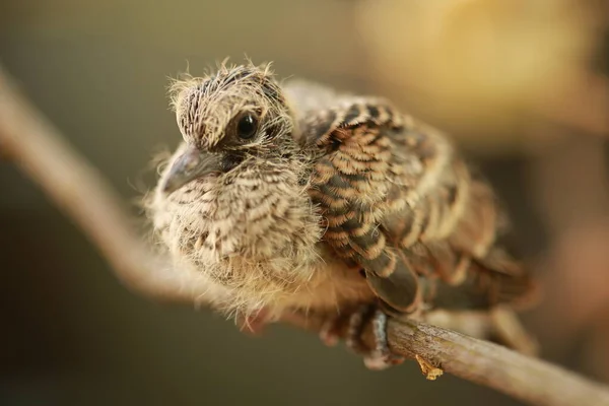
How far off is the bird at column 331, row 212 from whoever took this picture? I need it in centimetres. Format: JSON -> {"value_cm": 15.8}
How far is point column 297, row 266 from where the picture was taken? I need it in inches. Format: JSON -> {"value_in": 6.3}
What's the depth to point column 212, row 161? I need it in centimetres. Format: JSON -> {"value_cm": 15.5}
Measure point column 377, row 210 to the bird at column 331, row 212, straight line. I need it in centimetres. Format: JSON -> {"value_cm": 0.9}
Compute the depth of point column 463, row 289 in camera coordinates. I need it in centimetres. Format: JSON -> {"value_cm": 18.5}
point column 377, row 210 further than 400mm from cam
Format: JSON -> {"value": false}
